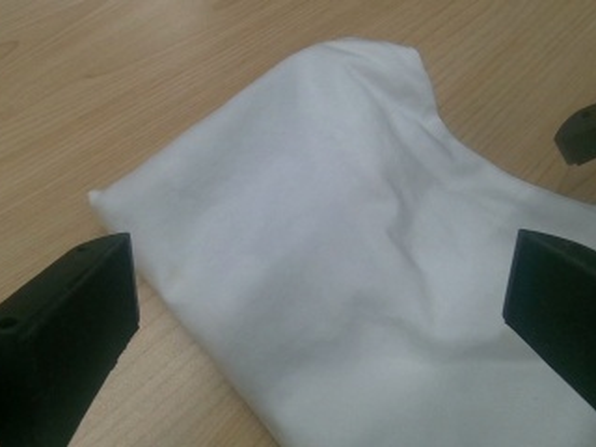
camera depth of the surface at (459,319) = 17 cm.
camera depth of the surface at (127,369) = 16 cm.
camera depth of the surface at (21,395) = 6 cm.
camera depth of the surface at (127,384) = 16 cm.
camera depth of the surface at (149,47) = 24 cm.
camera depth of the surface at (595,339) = 7 cm.
